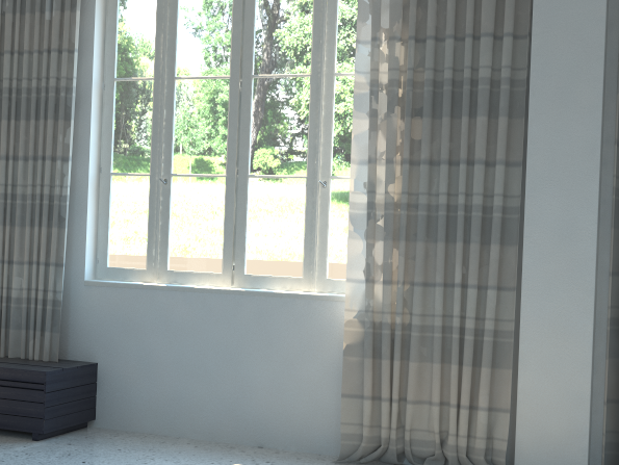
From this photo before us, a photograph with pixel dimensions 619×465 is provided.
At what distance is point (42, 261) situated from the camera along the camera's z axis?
19.4ft

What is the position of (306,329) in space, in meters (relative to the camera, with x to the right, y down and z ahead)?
(-0.02, 0.56, 5.35)

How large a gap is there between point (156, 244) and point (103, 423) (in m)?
1.17

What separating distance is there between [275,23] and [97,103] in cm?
129

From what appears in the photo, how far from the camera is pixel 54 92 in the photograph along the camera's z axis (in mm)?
5936

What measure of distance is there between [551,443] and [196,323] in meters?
2.22

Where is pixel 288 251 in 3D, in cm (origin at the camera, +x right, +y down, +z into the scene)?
(-12, 11, 552)

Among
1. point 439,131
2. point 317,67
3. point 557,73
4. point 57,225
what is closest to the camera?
point 557,73

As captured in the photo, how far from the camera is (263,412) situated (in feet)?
17.9

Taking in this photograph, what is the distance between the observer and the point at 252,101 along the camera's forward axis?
18.5 ft

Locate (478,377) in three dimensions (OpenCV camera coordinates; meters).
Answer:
(0.90, 0.77, 4.88)

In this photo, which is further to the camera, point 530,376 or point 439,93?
point 439,93

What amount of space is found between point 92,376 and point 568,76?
3377 millimetres

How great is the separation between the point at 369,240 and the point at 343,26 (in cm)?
130

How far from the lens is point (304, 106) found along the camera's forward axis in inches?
217

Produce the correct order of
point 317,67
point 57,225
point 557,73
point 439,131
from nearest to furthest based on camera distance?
point 557,73 → point 439,131 → point 317,67 → point 57,225

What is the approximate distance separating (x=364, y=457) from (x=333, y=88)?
6.97 feet

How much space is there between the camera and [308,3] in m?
5.51

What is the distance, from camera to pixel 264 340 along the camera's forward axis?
5453mm

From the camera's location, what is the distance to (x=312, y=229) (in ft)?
17.9

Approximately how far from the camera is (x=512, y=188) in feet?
16.0

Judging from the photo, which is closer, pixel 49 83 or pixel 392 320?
pixel 392 320

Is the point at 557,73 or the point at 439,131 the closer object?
the point at 557,73
